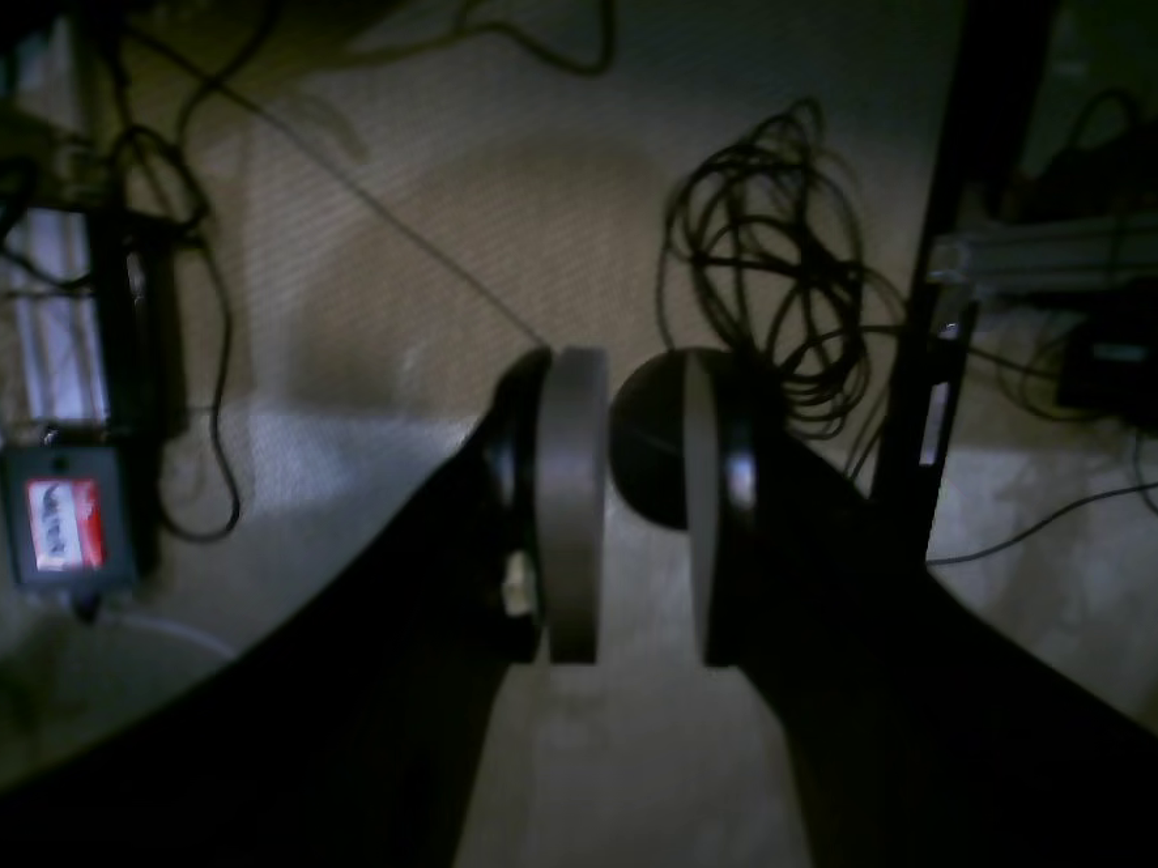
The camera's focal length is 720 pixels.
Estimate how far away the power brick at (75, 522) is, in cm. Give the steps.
Actual size ≈ 13.1 cm
Edge pixels: (71, 445), (80, 594)
Size in pixels = √((80 - 71)² + (594 - 445)²) = 149 px
Distance from the camera = focal length · actual size / size in pixels = 720 · 13.1 / 149 = 63.3 cm
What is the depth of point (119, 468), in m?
0.61
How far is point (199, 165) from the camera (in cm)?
65.6
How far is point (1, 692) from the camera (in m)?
0.71
